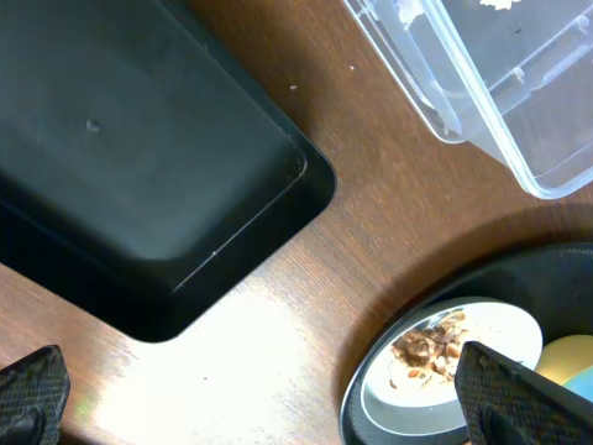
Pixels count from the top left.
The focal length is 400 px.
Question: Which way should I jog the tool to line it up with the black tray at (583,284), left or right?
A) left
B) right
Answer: B

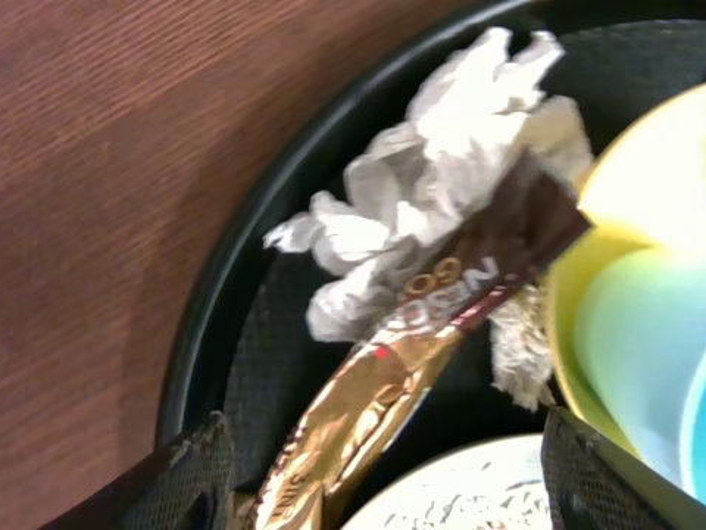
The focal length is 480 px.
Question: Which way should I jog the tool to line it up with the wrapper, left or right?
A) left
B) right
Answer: B

